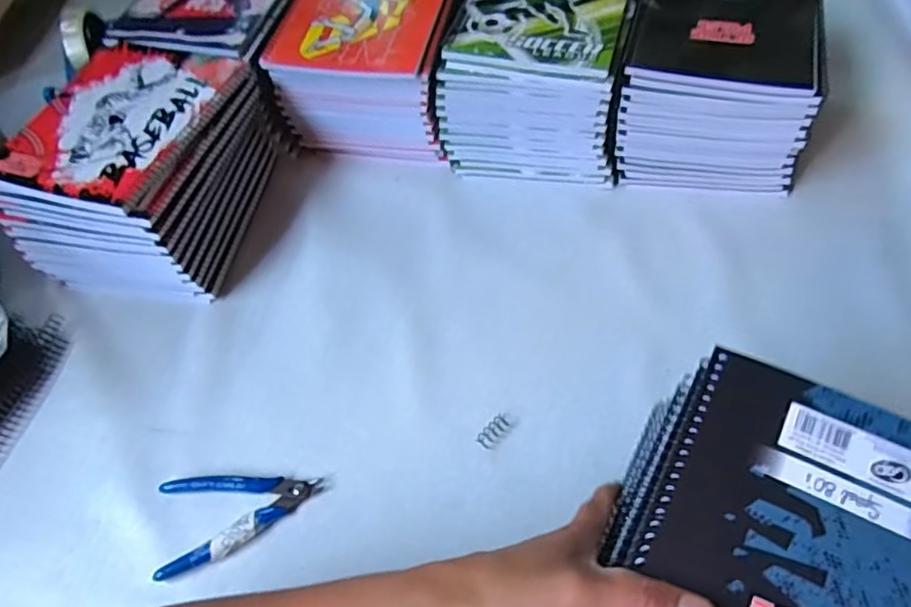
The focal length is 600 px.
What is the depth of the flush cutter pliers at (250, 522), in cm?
43.3
